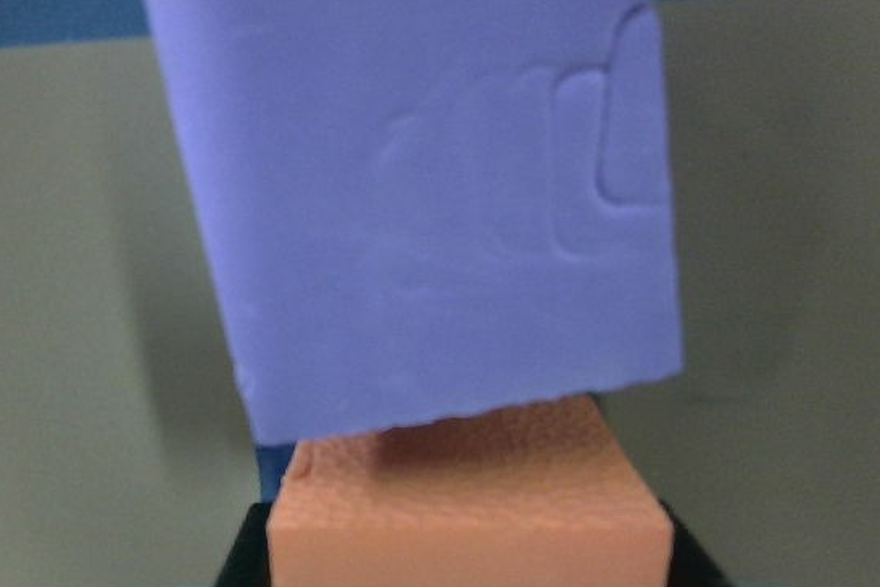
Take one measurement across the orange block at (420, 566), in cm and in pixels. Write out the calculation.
Actual size ≈ 5.7 cm
Endpoints: (271, 566), (668, 566)
Size in the image = 668 - 271 = 397 px
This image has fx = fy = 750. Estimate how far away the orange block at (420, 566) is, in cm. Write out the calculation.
Depth = focal length · actual size / size in the image = 750 · 5.7 / 397 = 10.8 cm
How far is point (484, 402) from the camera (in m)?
0.098
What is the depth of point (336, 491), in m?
0.115
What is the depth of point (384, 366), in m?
0.097
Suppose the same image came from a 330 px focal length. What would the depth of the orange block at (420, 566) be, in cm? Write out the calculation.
Depth = focal length · actual size / size in the image = 330 · 5.7 / 397 = 4.7 cm
